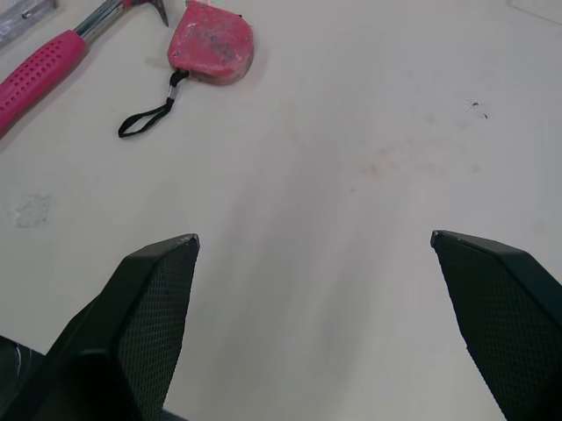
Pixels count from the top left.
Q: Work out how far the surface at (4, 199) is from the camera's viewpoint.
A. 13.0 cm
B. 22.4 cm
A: B.
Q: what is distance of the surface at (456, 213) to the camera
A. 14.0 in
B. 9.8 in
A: B.
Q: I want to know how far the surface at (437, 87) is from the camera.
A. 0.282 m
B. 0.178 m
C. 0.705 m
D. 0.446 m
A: A.
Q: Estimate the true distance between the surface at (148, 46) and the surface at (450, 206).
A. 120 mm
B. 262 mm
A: B.
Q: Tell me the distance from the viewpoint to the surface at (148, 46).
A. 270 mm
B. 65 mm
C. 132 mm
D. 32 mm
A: A.
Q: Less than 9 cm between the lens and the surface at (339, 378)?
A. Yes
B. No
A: B.
